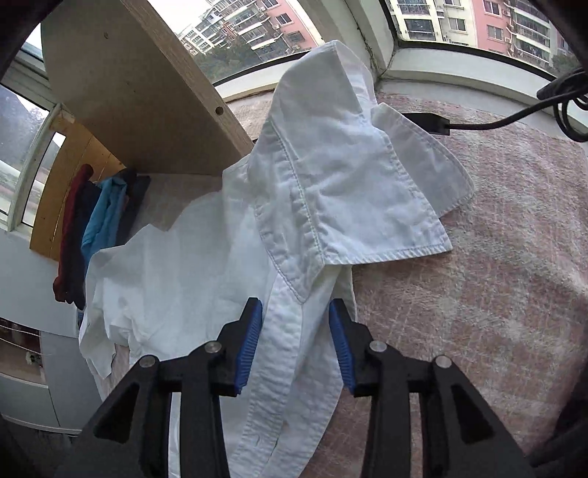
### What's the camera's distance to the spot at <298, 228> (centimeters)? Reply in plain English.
Looks like 12.6 cm.

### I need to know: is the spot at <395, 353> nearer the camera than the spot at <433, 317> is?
yep

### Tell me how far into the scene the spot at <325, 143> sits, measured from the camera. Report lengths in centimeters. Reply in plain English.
Its depth is about 11.8 cm.

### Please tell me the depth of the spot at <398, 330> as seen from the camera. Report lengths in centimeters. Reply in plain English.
It's 12.3 cm away.

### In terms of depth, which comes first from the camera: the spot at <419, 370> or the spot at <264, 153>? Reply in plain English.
That's the spot at <419, 370>.

